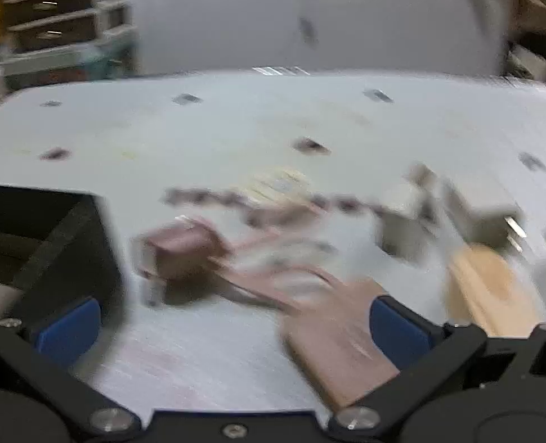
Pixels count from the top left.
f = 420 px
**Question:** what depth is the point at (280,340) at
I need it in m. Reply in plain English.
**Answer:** The point at (280,340) appears at a camera distance of 0.222 m.

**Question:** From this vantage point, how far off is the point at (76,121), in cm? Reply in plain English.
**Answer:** The camera sees the point at (76,121) at a depth of 51.1 cm.

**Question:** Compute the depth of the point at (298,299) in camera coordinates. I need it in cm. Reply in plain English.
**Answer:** The z-distance from the camera to the point at (298,299) is 24.6 cm.

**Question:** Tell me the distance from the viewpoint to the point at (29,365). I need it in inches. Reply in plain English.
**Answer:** The estimated depth of the point at (29,365) from the camera is 2.6 in.

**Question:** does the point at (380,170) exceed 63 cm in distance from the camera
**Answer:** Nope

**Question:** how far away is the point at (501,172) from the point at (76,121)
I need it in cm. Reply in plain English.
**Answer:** The Euclidean distance from the point at (76,121) to the point at (501,172) measures 51.4 cm.

